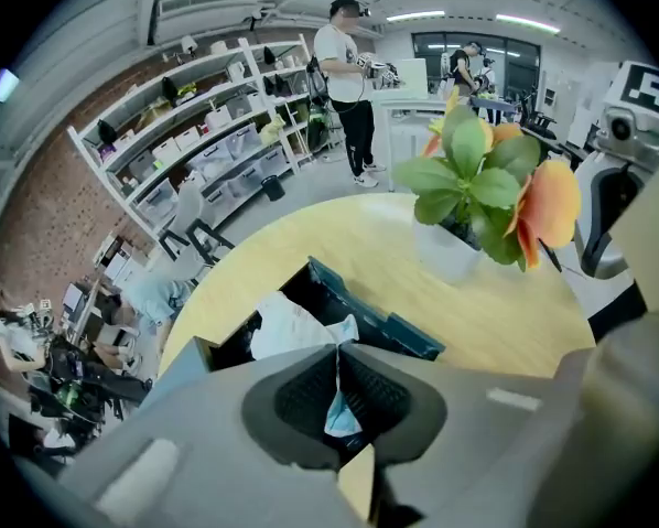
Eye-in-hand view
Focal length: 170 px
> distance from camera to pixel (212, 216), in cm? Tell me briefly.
The camera sees pixel (212, 216) at a depth of 87.8 cm.
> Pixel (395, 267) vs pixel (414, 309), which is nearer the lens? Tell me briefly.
Between pixel (395, 267) and pixel (414, 309), the one more in the foreground is pixel (414, 309).
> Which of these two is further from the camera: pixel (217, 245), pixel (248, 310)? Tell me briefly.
Measured from the camera, the farther of pixel (217, 245) and pixel (248, 310) is pixel (217, 245).
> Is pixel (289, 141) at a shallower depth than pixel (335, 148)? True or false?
True
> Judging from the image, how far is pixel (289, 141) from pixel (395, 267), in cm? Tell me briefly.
A straight line from pixel (289, 141) to pixel (395, 267) would be 280.8 cm long.
